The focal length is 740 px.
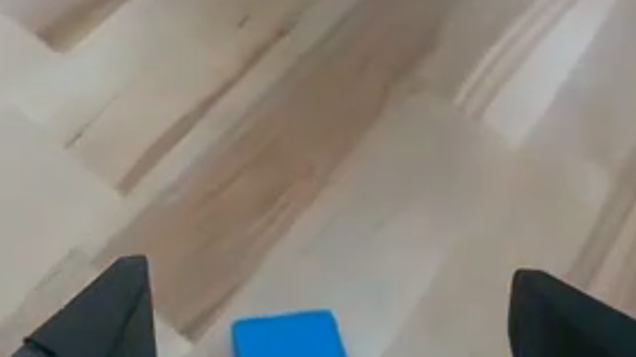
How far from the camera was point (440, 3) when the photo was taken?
0.911 feet

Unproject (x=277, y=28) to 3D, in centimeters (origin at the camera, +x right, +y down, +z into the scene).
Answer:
(-1.4, -5.2, 25.8)

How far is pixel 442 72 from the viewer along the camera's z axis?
0.868ft

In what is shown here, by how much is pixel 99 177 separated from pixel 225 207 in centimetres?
3.8

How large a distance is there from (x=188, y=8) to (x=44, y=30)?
0.05 meters

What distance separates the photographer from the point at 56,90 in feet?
0.76

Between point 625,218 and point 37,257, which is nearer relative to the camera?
point 37,257

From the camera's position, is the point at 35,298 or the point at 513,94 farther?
the point at 513,94

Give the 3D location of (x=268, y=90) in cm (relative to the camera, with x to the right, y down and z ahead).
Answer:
(-1.6, -2.9, 24.6)

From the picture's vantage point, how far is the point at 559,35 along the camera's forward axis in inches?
11.17

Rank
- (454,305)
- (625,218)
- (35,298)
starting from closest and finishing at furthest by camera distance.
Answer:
(35,298) < (454,305) < (625,218)

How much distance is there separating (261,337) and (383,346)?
0.04m

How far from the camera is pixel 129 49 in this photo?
9.53 inches

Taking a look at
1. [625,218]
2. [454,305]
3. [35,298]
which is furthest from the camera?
[625,218]

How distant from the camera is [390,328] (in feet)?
0.73

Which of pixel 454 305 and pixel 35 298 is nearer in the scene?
pixel 35 298

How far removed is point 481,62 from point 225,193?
0.11 m

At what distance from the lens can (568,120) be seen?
0.27m

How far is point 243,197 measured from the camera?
229 millimetres

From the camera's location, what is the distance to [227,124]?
9.38 inches

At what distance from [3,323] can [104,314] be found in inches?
5.16

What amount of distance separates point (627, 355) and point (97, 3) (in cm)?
21.4

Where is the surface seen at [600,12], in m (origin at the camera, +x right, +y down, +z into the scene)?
(0.113, -0.066, 0.293)
